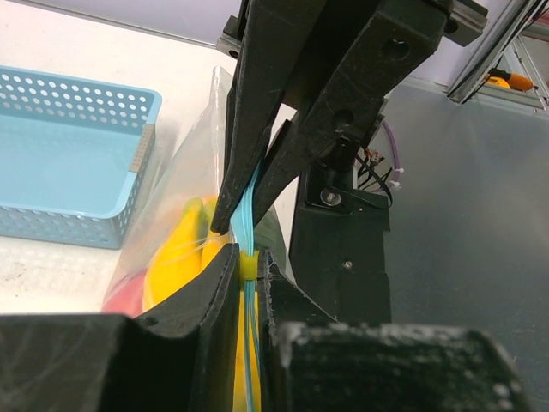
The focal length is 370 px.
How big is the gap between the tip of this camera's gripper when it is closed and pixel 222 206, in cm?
3.0

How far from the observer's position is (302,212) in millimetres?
520

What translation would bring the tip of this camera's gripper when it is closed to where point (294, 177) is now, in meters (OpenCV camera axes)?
(0.018, -0.031, 0.009)

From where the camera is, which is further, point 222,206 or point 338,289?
point 338,289

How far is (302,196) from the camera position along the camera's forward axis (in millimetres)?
535

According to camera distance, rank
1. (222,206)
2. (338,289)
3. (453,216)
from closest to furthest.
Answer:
(222,206), (338,289), (453,216)

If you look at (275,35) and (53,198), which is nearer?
(275,35)

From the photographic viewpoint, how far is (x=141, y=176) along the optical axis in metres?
0.492

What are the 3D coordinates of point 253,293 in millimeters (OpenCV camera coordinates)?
(-8, 33, 139)

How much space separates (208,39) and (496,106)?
613 mm

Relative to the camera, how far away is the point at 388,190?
56.9cm

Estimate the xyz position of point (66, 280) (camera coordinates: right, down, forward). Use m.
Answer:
(-0.235, 0.084, 0.408)

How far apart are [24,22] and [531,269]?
934mm

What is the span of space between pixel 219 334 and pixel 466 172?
667 millimetres

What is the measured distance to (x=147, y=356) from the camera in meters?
0.040

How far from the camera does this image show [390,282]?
486 millimetres

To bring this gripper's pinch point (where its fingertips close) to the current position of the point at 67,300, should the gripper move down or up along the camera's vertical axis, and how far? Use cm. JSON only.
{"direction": "down", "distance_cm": 8.5}

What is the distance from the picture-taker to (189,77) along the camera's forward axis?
0.646m

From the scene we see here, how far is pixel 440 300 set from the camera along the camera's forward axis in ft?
1.594

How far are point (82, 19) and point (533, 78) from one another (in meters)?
1.009

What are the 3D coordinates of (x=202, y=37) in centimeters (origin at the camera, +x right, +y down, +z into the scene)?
(-15.1, -35.0, 76.9)

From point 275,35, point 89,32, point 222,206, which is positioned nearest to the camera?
point 275,35

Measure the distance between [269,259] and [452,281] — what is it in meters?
0.461

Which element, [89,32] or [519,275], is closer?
[519,275]

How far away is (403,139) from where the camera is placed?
0.661m

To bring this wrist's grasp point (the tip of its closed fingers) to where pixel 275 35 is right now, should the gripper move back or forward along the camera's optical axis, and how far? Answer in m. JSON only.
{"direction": "back", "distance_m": 0.027}

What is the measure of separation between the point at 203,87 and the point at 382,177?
336mm
